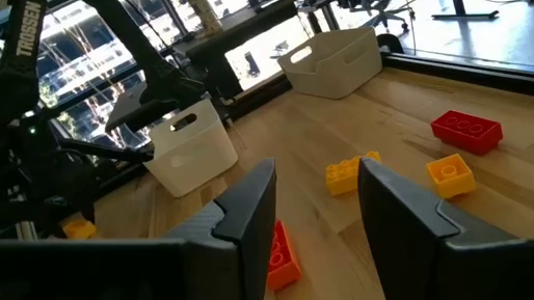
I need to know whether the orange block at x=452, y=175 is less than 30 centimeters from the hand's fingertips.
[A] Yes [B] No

[A]

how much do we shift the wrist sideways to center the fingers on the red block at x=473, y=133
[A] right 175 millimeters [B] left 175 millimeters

[A]

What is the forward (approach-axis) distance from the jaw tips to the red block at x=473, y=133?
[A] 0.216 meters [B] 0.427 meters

[A]

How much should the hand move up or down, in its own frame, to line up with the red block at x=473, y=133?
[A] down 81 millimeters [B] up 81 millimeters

[A]

